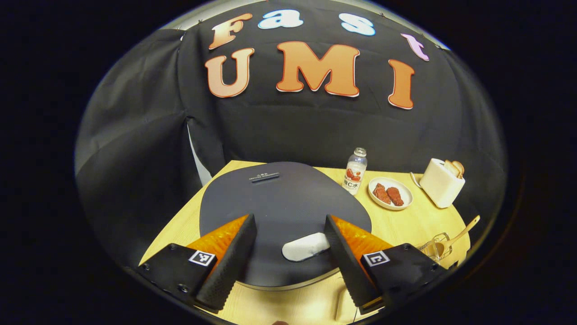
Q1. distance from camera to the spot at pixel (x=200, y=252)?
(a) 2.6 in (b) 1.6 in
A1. (a) 2.6 in

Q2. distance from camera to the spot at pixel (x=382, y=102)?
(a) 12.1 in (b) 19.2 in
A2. (b) 19.2 in

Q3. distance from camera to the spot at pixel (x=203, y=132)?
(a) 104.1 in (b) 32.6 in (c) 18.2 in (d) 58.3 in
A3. (b) 32.6 in

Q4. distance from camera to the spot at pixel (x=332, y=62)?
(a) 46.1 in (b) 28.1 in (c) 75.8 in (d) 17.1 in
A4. (d) 17.1 in

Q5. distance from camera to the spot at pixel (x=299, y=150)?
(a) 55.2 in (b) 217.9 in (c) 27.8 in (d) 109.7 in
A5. (c) 27.8 in

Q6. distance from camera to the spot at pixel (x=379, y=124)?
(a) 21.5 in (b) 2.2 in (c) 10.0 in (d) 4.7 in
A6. (a) 21.5 in

